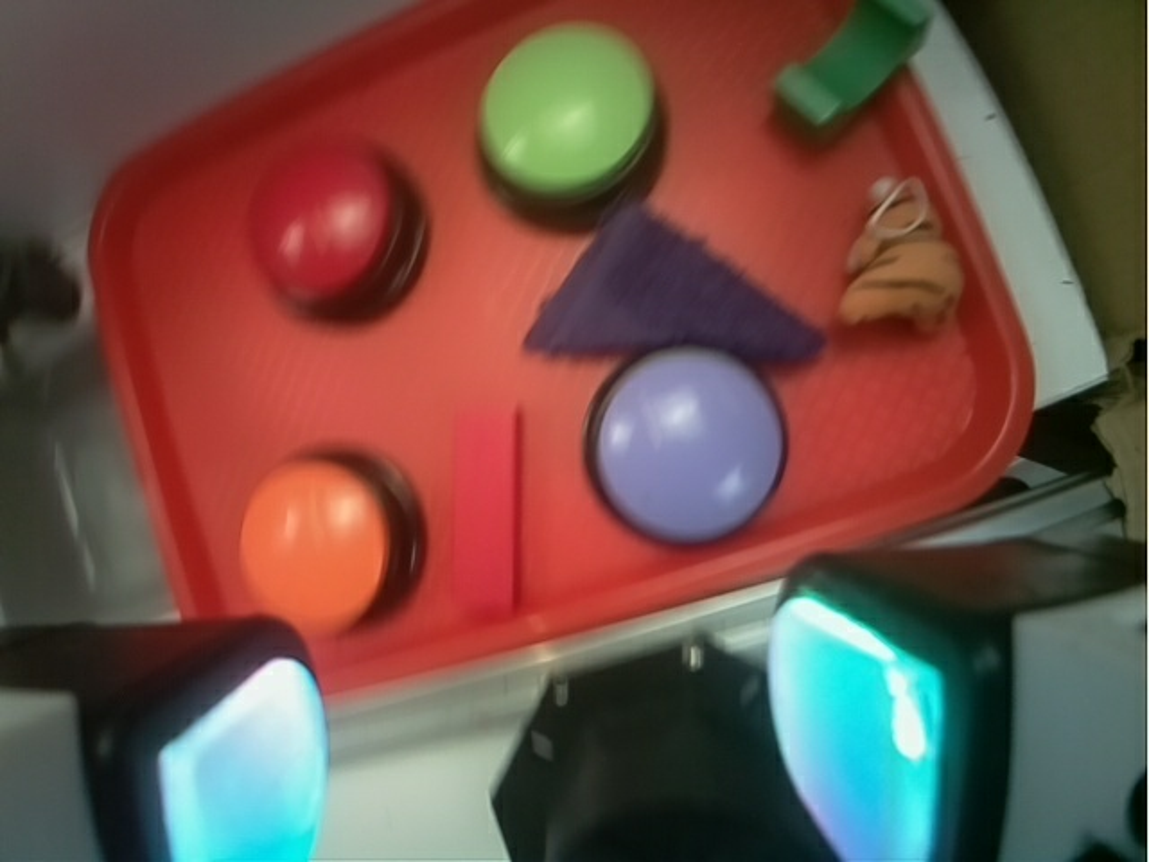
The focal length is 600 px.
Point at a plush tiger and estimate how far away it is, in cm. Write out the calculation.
Position in the image: (900, 279)
Endpoints: (850, 249), (959, 258)
Span in the image = sqrt((959 - 850)**2 + (258 - 249)**2) = 109 px
Real span ~ 4.0 cm
Depth = focal length * real span / span in the image = 600 * 4.0 / 109 = 22.0 cm
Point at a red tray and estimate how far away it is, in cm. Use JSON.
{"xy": [216, 415], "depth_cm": 30.2}
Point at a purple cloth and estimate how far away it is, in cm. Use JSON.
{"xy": [674, 300], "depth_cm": 25.0}
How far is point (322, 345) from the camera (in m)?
0.293
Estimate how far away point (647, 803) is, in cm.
18.8
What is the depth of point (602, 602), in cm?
26.1
